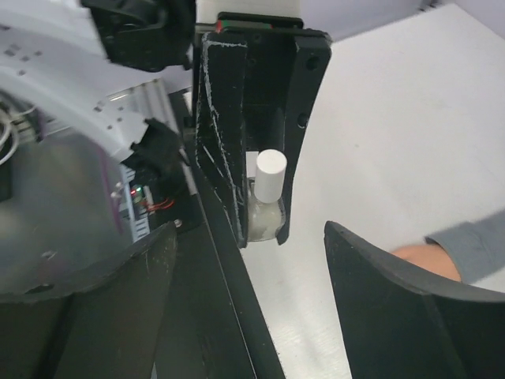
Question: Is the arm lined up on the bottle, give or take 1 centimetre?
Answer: No.

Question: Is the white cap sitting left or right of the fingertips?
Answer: Right.

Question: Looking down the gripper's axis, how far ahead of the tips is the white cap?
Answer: ~3 centimetres.

